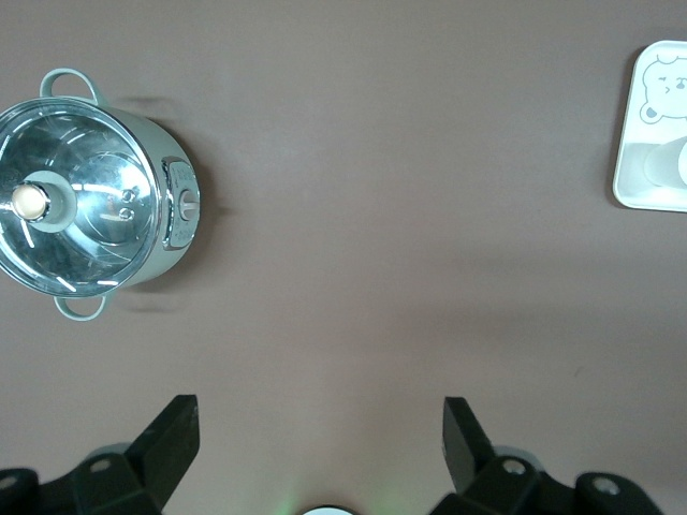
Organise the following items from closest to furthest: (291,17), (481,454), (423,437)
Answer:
(481,454)
(291,17)
(423,437)

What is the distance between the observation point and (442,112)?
0.589m

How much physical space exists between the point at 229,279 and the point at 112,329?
216mm

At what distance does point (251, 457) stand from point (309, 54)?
64.0 cm

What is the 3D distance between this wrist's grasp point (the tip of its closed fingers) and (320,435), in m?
0.561

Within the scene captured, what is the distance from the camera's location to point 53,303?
66.7 cm

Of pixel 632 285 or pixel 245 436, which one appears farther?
pixel 245 436

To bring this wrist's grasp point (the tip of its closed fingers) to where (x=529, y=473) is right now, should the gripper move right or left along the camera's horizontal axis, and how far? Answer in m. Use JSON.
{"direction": "right", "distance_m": 0.055}

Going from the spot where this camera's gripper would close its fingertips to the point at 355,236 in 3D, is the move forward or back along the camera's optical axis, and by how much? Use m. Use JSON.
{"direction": "forward", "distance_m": 0.459}

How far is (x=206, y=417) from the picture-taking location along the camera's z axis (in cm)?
68.6

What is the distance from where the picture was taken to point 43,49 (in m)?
0.604

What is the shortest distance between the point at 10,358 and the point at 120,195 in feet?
1.257

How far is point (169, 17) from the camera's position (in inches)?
23.15

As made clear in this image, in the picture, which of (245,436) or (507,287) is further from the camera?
(245,436)

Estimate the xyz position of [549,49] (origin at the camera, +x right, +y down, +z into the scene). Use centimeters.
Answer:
(27.9, -29.3, 56.8)

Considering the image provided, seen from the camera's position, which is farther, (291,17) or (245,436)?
(245,436)

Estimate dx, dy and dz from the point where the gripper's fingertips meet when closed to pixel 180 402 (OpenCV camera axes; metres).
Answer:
(-0.046, -0.014, -0.023)

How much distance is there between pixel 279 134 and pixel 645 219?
21.45 inches

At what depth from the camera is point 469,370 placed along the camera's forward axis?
647 millimetres

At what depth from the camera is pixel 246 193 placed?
2.043 feet

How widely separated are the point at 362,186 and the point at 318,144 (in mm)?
88

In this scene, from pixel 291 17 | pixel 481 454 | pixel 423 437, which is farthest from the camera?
pixel 423 437

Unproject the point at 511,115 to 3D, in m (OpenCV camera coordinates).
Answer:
(0.232, -0.208, 0.584)

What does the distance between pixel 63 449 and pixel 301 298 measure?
0.497 meters

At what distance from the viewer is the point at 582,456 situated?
65.9 cm

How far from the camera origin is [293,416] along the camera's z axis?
0.676m

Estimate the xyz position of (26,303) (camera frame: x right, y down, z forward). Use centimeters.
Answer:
(-52.0, 6.6, 66.9)
